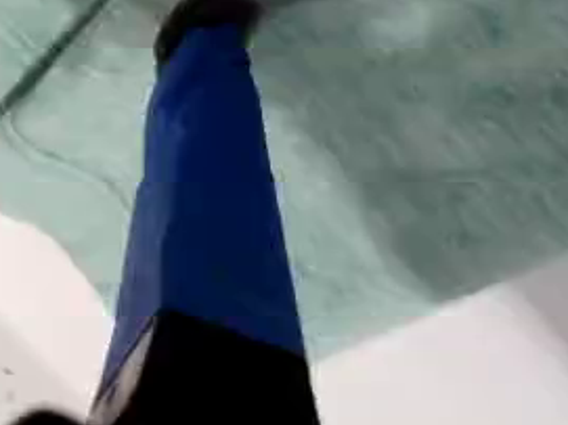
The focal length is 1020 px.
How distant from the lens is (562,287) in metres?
0.20

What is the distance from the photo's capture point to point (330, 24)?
17.0cm

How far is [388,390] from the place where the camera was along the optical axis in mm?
232

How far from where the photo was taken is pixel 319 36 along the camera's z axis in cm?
17.0

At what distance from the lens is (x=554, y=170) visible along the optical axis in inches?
6.90

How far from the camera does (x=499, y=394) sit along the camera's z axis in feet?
0.73

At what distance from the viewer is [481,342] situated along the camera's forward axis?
0.701ft
